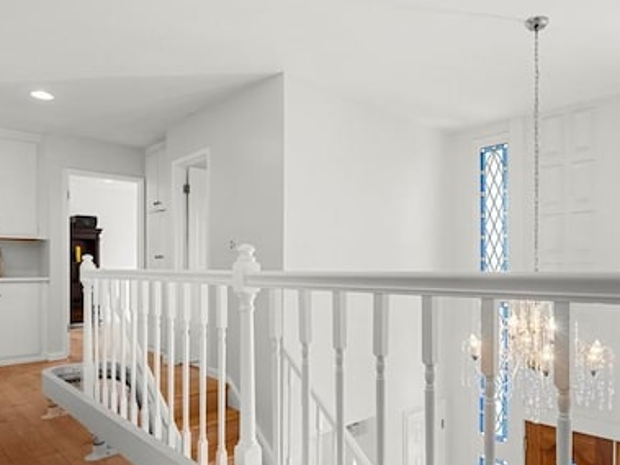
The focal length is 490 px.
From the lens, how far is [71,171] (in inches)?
226

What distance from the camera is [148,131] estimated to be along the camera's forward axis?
5460mm

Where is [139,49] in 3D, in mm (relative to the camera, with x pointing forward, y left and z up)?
(3445, 1086, 1173)

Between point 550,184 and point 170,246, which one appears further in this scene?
point 170,246

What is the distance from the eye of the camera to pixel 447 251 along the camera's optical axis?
505cm

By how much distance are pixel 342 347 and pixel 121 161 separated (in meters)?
5.39

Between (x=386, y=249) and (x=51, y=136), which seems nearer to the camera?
(x=386, y=249)

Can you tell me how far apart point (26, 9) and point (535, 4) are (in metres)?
2.75

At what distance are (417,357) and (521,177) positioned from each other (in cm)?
195

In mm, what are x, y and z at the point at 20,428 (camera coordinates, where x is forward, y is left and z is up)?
(3119, 1755, -1206)

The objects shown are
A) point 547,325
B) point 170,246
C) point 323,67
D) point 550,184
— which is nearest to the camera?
point 547,325

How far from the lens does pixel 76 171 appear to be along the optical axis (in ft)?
18.9

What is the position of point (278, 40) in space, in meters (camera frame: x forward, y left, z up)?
(3.23, 0.18, 1.19)

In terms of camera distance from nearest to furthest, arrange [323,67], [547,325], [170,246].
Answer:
[547,325] < [323,67] < [170,246]

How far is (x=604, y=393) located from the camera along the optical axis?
3.67m

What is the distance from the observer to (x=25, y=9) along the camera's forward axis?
296 cm

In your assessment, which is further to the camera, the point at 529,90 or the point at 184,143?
the point at 184,143

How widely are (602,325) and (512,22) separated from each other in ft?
7.94

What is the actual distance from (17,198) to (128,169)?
1.18m

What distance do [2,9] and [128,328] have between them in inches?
74.0

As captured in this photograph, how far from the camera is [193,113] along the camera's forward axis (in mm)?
4803

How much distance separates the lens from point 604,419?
364 centimetres

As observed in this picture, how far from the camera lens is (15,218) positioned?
17.8 ft
